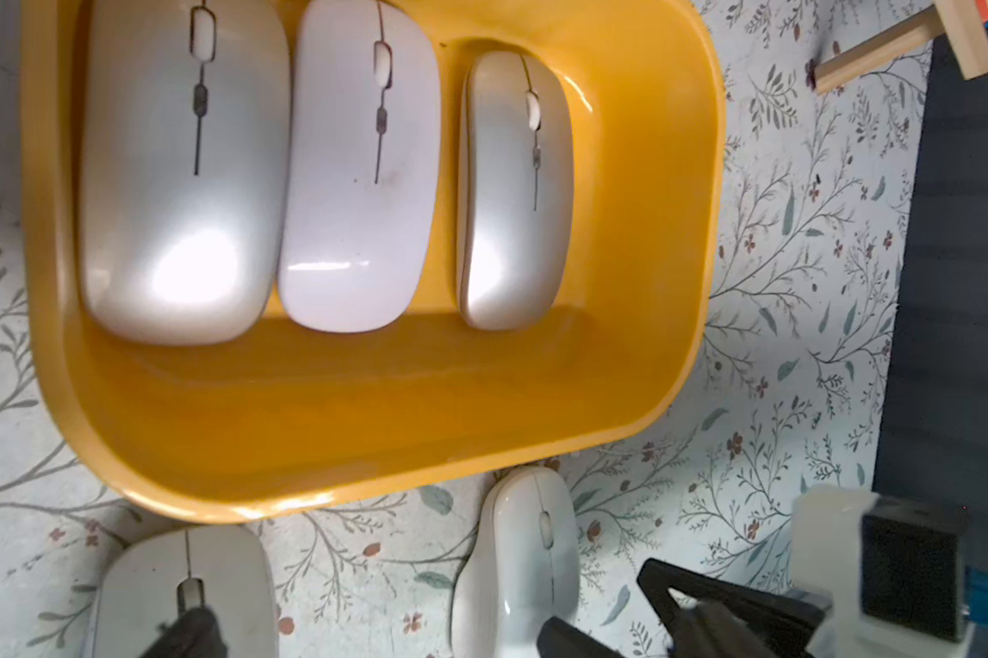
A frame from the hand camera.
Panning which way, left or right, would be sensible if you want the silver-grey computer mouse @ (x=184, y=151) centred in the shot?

left

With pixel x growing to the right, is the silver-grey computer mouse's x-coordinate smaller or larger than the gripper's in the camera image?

smaller

